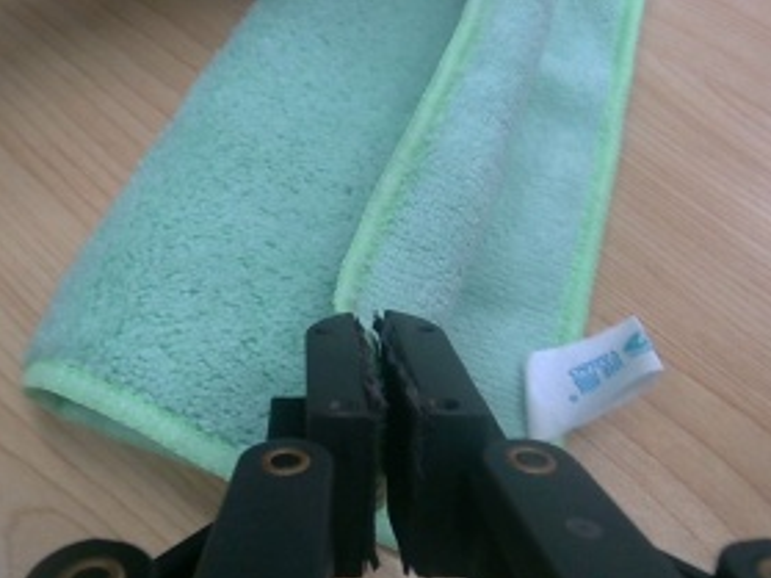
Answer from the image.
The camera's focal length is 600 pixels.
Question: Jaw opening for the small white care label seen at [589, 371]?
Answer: roughly 1.7 centimeters

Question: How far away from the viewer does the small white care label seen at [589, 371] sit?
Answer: roughly 13.6 centimeters

